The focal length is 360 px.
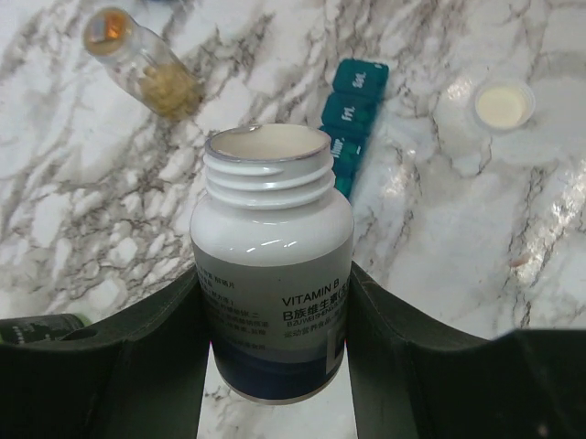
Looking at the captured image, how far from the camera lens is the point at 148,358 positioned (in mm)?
77

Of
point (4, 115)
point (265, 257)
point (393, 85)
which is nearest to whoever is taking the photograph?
point (265, 257)

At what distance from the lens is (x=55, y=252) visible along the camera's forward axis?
0.343 metres

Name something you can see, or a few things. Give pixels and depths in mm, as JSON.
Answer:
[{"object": "teal pill strip", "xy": [354, 110], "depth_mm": 271}]

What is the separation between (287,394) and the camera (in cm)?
11.7

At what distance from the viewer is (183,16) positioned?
1.163 feet

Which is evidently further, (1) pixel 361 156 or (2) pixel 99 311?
(2) pixel 99 311

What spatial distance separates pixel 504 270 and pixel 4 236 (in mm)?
459

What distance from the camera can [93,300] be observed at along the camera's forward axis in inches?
12.77

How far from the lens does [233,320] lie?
0.341 ft

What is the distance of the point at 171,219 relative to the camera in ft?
1.048

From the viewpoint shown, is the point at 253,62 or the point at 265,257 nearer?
the point at 265,257

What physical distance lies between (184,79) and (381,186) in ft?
0.623

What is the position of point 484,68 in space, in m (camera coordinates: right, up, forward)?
(0.148, 0.122, 0.277)

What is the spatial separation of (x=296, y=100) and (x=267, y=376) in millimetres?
252

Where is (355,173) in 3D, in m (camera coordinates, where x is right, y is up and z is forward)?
(0.046, 0.039, 0.276)

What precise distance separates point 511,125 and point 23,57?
0.497m

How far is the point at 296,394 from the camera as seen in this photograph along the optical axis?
11.8cm
